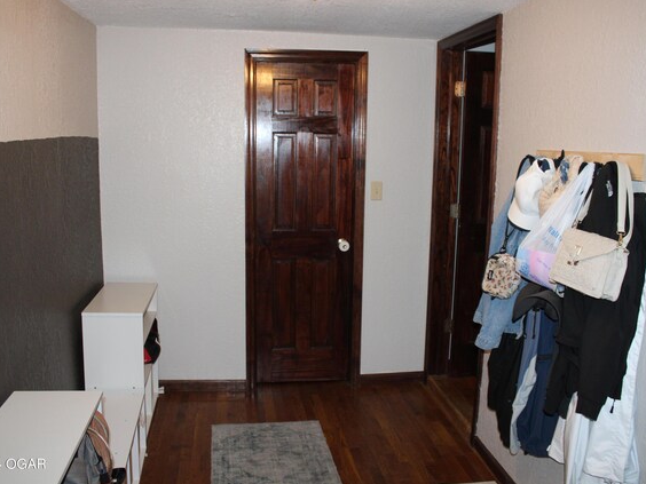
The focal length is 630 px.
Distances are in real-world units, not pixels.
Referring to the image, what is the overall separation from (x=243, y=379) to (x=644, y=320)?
8.50 feet

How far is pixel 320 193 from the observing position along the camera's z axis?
3.90 m

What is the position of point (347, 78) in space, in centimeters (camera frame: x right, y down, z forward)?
(15, -99, 383)

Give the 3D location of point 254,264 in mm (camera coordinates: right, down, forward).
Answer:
(-421, 142, 3913)

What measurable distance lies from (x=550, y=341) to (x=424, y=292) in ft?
5.82

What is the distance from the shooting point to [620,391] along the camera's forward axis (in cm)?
198

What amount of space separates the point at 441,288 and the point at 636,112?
218 cm

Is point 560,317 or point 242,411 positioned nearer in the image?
point 560,317

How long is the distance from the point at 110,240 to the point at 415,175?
1.89 m

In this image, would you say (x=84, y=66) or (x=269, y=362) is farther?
(x=269, y=362)

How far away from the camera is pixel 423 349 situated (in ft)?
13.7

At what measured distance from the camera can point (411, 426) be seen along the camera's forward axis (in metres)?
3.56

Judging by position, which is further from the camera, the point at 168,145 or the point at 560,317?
the point at 168,145

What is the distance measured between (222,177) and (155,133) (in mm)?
466

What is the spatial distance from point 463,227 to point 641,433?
84.1 inches

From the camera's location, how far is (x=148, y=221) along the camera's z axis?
378 centimetres

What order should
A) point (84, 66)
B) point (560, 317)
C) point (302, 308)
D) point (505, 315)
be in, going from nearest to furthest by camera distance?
1. point (560, 317)
2. point (505, 315)
3. point (84, 66)
4. point (302, 308)

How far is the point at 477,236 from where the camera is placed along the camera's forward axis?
4.07m

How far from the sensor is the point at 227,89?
371cm

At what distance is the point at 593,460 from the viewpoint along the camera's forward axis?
202cm

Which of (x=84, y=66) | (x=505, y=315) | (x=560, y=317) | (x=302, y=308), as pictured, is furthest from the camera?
(x=302, y=308)

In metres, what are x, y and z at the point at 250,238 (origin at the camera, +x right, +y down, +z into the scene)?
(-0.44, -0.02, 3.86)

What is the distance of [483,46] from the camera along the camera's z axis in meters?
3.86
